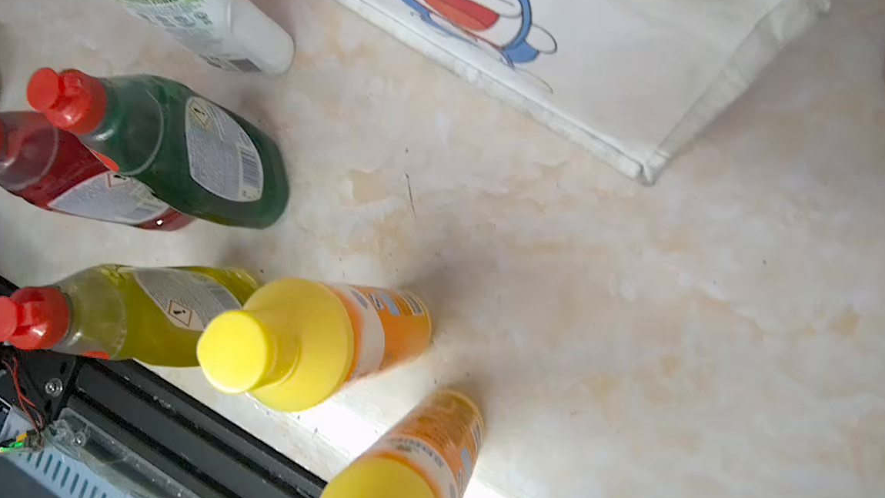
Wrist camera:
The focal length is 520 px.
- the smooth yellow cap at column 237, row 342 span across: 3 cm
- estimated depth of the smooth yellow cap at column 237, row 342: 18 cm
